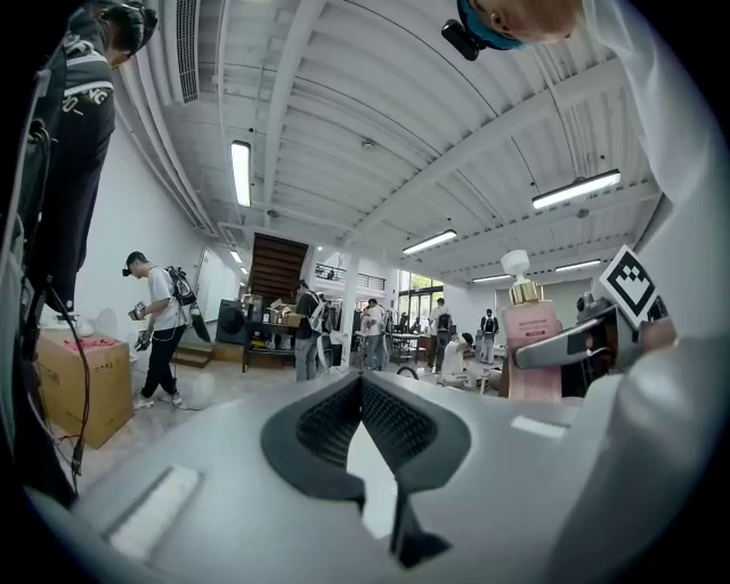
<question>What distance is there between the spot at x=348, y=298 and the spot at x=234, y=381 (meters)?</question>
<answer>2.64 m</answer>
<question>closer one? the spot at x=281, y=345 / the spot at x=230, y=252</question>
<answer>The spot at x=281, y=345</answer>
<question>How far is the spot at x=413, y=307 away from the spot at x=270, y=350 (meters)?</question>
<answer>4.06 m</answer>
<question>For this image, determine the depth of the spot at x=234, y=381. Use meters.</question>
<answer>1.92 m</answer>
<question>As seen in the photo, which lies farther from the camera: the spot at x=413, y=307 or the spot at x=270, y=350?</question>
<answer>The spot at x=413, y=307</answer>
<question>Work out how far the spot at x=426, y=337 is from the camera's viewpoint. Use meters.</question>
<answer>4.69 m</answer>
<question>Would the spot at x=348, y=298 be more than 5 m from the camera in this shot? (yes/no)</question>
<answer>No</answer>
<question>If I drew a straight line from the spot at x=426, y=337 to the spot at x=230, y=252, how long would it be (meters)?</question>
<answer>6.28 m</answer>
